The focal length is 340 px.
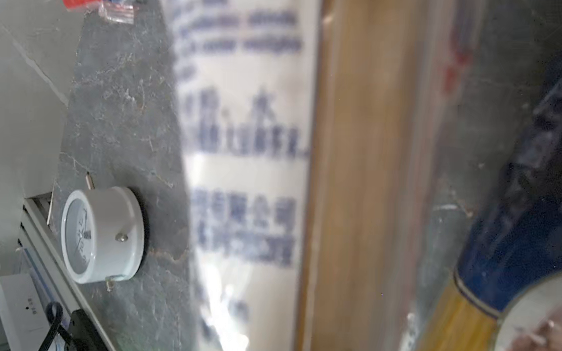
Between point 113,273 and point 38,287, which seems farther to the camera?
point 38,287

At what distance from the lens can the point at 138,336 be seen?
0.325m

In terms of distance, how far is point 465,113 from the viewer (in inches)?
6.50

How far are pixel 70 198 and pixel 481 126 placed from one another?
12.87 inches

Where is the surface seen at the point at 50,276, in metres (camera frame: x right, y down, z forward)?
(-0.321, 0.133, 0.452)

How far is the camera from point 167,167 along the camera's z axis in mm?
297

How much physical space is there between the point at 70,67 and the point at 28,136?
0.112 m

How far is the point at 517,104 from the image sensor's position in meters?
0.154

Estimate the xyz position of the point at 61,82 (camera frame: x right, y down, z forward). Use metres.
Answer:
(-0.315, -0.124, 0.482)

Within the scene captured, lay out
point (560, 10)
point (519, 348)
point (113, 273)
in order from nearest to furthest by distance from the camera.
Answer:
point (519, 348) < point (560, 10) < point (113, 273)

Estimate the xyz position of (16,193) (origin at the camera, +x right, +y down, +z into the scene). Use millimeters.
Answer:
(-405, 26, 502)

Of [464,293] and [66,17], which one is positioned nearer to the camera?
[464,293]

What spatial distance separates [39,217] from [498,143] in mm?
567

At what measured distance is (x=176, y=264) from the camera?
0.951ft

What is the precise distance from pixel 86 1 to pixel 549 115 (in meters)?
0.242

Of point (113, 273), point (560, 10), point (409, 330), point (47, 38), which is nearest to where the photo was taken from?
point (560, 10)

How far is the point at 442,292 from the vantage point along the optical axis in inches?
6.66

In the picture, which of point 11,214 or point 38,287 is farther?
point 11,214

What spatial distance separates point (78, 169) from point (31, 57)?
0.168 metres

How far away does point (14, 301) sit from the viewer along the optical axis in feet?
1.458

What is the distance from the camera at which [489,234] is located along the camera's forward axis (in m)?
0.138

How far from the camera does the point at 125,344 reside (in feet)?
1.113

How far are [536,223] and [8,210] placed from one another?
0.637m
